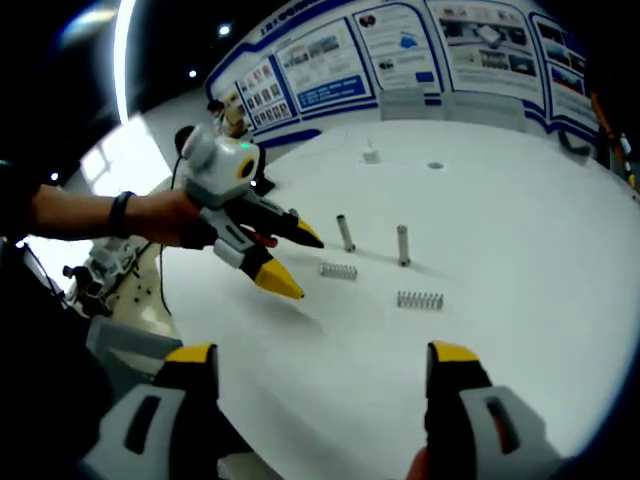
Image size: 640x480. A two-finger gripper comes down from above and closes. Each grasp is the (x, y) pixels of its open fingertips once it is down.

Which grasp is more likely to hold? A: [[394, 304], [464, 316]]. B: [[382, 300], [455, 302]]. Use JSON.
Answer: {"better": "B", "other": "slips"}

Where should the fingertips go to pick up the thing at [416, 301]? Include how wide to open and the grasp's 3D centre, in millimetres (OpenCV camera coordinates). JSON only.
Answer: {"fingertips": [[385, 295], [454, 303]], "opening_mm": 80, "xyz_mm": [105, 56, 207]}

